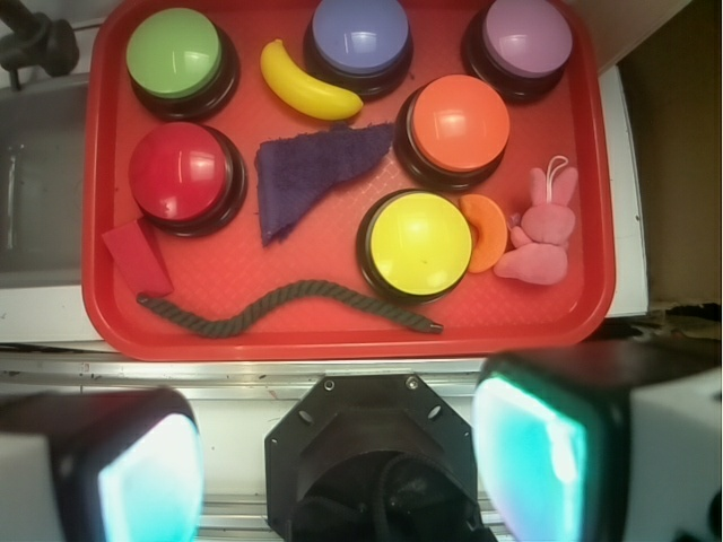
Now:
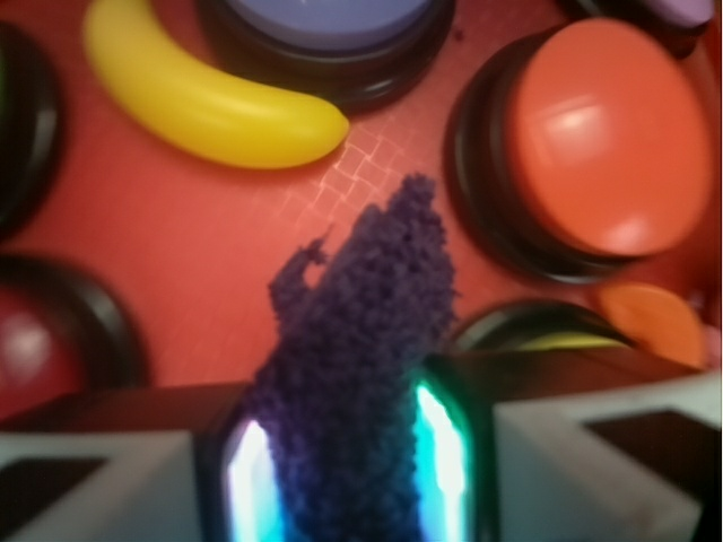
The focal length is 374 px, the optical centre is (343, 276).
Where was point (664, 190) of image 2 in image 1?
[480, 144]
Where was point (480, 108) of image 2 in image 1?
[411, 104]
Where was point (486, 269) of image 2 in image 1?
[408, 176]
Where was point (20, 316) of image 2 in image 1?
[217, 147]
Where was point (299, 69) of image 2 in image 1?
[342, 78]
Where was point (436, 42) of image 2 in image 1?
[401, 77]
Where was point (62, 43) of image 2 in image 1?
[245, 48]
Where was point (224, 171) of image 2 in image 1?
[304, 114]
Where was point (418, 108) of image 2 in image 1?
[391, 104]
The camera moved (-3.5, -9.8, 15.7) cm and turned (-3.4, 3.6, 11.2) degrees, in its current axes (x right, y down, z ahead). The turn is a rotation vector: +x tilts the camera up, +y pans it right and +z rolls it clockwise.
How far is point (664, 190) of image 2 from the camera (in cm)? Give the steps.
Match in image 1: (480, 144)
Lens distortion: too large to triangulate
Depth ≈ 10.1 cm
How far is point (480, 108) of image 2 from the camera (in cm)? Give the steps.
Match in image 1: (411, 104)
Lens distortion: small
With the camera's turn undone = (411, 104) rotated by (3.4, -3.6, -11.2) degrees = (351, 70)
Disparity in x = 351 − 480 = -129 px
Pixels from centre = 351 − 343 = 8 px
Depth = (focal length × move right − pixels from centre × move ahead) ÷ disparity = (374 × (-3.5) − 8 × 15.7) ÷ (-129) = (-1309 − 125.6) ÷ (-129) = -1434.6 ÷ (-129) = 11.1 cm
